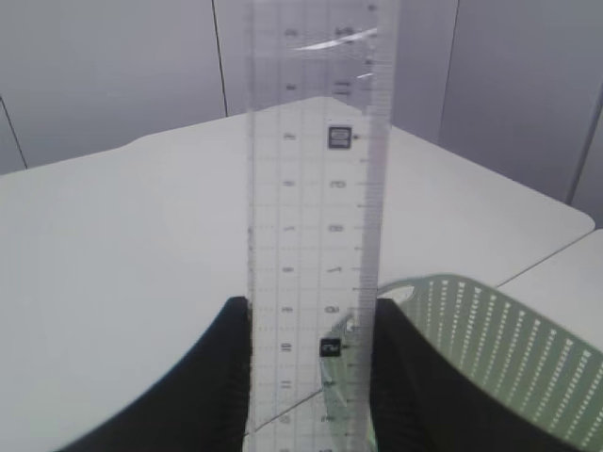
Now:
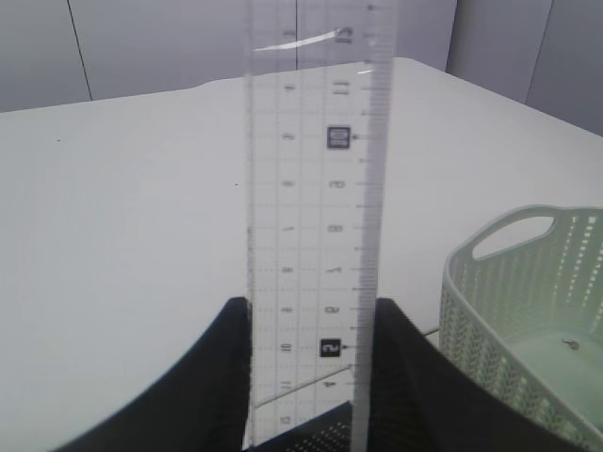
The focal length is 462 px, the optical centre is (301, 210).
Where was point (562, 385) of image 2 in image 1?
hidden
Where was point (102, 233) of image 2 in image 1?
[38, 317]
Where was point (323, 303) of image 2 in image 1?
moved
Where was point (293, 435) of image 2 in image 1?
moved
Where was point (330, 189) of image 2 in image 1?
moved
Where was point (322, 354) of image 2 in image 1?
moved
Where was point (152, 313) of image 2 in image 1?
[87, 395]
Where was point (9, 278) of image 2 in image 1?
out of view
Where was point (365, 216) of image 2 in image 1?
moved
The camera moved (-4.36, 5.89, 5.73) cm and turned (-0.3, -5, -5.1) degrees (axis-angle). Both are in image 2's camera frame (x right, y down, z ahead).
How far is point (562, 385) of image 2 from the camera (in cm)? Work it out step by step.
Same point in image 1: hidden, so can't triangulate
Depth by eye ≈ 28.6 cm
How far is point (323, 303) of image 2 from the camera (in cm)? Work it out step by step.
Same point in image 1: it moved, so can't triangulate
Depth by eye ≈ 10.9 cm
